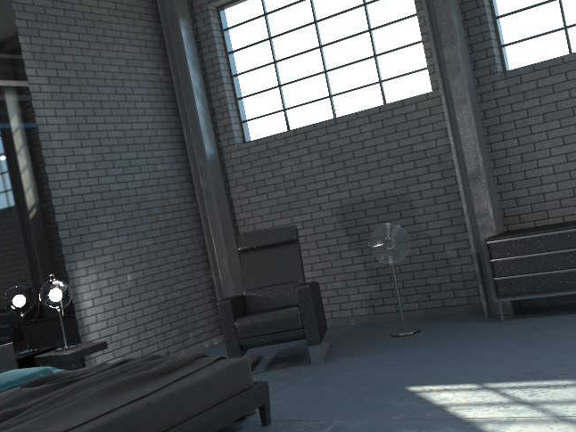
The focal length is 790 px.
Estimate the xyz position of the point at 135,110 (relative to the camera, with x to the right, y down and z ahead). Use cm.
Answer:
(-152, -106, 781)

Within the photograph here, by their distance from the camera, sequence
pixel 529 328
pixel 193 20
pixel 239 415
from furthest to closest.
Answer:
pixel 193 20 > pixel 529 328 > pixel 239 415

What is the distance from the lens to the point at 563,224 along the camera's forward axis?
6.37 m

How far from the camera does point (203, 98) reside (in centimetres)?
826

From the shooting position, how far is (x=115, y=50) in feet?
25.3

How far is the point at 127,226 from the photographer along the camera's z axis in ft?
24.4

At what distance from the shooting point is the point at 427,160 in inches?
284

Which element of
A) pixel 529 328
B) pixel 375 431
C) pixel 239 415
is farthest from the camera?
pixel 529 328

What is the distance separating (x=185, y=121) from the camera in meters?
8.29

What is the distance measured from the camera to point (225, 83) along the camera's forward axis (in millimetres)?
8318

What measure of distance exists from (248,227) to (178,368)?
150 inches

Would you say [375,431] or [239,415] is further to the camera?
[239,415]

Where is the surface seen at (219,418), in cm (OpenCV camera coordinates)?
(-37, 109, 425)

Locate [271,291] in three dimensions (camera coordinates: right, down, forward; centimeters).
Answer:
(-14, 65, 675)

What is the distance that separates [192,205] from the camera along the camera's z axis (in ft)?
27.3

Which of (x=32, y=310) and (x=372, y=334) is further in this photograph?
(x=372, y=334)

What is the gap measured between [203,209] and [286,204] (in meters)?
0.90

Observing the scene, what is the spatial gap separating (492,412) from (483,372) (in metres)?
0.87

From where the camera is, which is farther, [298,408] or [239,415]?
[298,408]

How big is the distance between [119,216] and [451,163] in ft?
10.1

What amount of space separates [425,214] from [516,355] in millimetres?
2271

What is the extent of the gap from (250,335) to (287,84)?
2981 mm

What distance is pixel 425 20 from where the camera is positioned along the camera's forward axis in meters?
6.77
